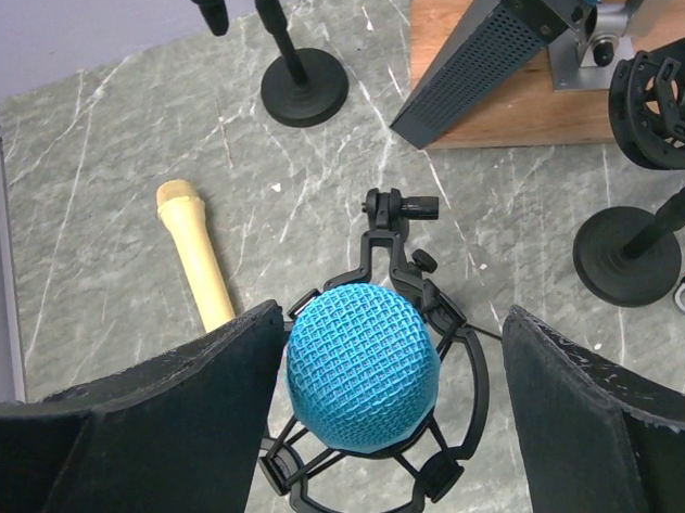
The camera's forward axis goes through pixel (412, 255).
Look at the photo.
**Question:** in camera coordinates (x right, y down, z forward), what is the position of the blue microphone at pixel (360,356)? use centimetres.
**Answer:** (-1.4, 2.7, 12.7)

